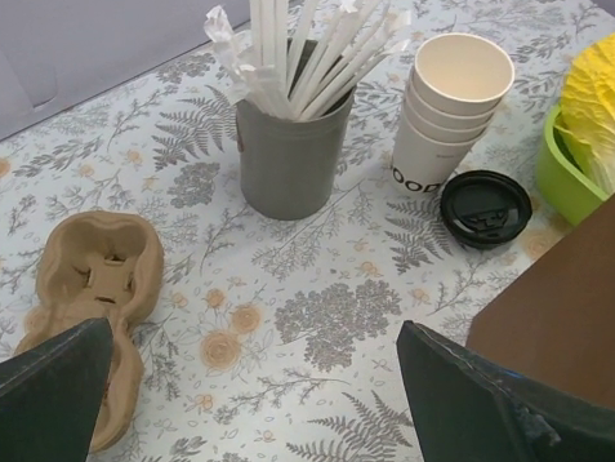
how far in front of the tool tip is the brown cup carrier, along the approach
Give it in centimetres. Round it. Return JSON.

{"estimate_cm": 21}

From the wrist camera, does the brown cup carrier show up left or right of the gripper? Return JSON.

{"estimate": "left"}

